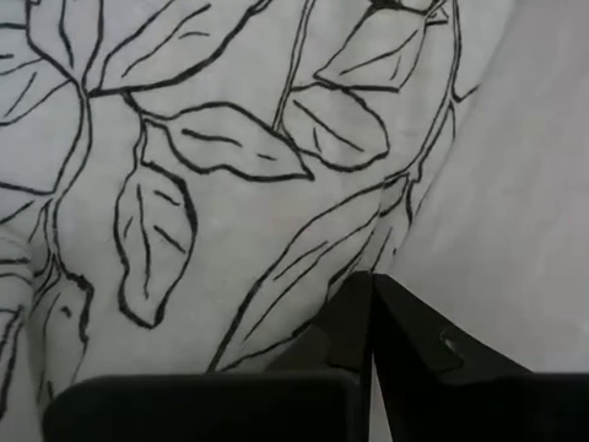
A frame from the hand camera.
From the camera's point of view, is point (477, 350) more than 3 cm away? Yep
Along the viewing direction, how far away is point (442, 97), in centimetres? 11.6 cm
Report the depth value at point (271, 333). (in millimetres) 104 mm
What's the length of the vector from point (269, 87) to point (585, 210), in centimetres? 10.1 cm
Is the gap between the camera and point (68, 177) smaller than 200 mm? Yep
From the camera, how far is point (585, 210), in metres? 0.111 m
